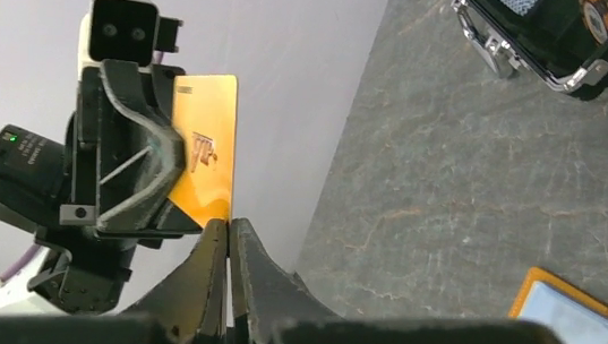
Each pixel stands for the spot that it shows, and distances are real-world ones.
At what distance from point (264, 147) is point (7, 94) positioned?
1.345 feet

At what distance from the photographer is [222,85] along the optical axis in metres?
0.16

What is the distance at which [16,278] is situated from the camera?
38.9 cm

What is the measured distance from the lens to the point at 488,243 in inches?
14.90

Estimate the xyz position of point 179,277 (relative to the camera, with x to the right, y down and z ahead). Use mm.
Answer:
(-25, 21, 93)

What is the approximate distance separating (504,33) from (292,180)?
0.49m

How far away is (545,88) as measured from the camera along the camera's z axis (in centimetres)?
37.6

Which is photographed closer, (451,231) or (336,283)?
(451,231)

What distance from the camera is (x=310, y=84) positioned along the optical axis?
31.92 inches

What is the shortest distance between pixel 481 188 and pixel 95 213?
0.29 m

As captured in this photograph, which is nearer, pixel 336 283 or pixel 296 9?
pixel 336 283

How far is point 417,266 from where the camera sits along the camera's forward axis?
1.495 feet

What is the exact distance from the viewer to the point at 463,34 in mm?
510

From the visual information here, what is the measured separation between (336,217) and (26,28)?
1.766 ft

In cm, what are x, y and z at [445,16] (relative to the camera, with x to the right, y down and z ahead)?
(15.1, -16.9, 55.6)

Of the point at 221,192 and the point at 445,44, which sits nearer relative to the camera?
the point at 221,192

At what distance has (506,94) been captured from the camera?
414 millimetres

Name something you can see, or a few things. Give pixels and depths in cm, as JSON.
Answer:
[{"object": "orange card", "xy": [207, 142], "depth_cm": 16.9}]
